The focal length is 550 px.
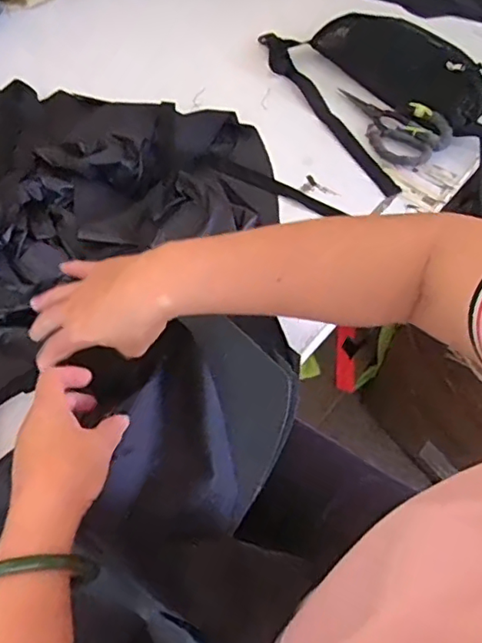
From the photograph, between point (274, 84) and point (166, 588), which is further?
point (274, 84)

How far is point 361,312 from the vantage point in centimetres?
39.2

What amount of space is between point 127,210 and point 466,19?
0.68 meters

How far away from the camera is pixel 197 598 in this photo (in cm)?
43.4

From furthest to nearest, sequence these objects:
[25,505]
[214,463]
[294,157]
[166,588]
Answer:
[294,157]
[214,463]
[166,588]
[25,505]

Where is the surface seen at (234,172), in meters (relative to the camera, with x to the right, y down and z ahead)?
(-0.009, -0.200, 0.706)

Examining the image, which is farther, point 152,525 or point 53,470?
point 152,525

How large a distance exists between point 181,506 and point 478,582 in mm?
254

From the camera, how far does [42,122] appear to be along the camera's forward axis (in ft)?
2.36

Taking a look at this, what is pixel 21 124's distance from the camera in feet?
2.37

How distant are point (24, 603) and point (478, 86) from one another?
761 mm

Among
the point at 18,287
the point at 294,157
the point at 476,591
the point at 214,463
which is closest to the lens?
the point at 476,591

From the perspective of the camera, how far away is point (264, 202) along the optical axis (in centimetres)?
68.1

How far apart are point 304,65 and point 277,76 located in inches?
1.96

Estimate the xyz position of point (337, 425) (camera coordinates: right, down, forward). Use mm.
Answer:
(212, 222, 1247)

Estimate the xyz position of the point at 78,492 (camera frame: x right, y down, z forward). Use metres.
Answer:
(-0.109, 0.112, 0.386)

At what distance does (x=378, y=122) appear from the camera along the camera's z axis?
742 mm

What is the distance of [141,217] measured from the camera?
2.071ft

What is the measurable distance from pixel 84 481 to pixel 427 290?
10.44 inches

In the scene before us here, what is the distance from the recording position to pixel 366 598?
0.34 m

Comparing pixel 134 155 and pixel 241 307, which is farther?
pixel 134 155

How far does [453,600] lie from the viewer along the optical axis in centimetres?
27.3

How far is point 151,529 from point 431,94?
0.64 m
